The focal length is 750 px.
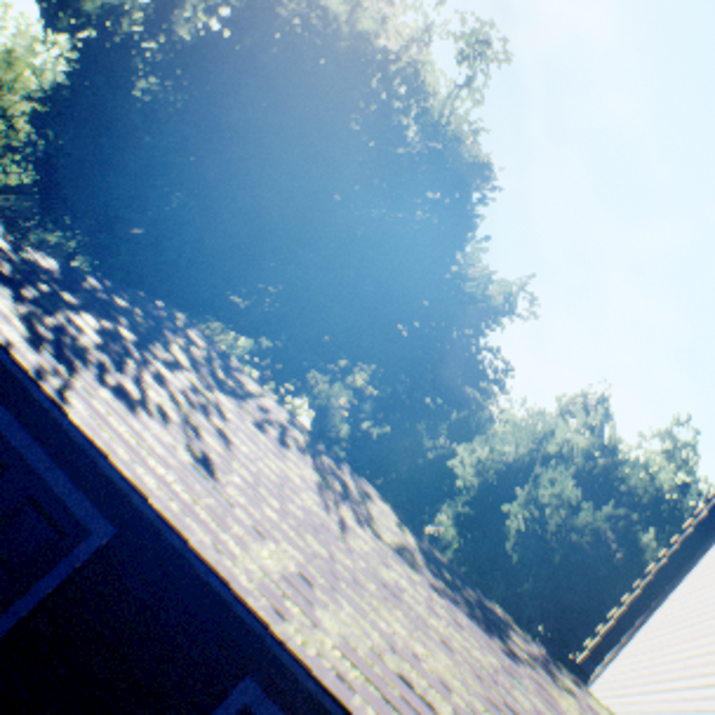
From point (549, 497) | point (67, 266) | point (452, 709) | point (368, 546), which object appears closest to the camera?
point (452, 709)

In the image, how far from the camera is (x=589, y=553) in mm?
37648

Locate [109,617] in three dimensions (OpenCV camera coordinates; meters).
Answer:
(-2.28, 2.42, 8.47)

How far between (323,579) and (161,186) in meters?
28.7

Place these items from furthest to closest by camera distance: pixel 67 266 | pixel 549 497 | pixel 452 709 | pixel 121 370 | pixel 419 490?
pixel 419 490
pixel 549 497
pixel 67 266
pixel 121 370
pixel 452 709

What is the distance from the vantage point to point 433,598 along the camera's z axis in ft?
35.6

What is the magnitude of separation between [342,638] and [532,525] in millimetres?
34809

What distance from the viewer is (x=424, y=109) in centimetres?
3808

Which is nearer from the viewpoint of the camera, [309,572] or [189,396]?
[309,572]

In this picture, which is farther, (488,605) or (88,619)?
(488,605)

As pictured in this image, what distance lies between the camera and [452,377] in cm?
3958

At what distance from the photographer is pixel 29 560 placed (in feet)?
28.9

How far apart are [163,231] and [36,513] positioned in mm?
30319

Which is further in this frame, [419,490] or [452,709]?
[419,490]

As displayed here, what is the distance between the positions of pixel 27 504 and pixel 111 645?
5.84ft

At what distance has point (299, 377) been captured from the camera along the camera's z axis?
47359 mm

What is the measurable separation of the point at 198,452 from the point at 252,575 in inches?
85.5

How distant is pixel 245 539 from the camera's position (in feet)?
26.8

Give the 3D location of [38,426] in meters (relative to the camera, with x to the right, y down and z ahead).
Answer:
(-3.34, 0.64, 9.31)

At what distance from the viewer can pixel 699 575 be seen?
1331 centimetres

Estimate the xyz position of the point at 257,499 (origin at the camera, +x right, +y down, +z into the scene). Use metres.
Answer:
(-1.03, 1.54, 9.38)

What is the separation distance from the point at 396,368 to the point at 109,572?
32.6 metres

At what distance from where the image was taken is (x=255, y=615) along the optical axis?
708cm
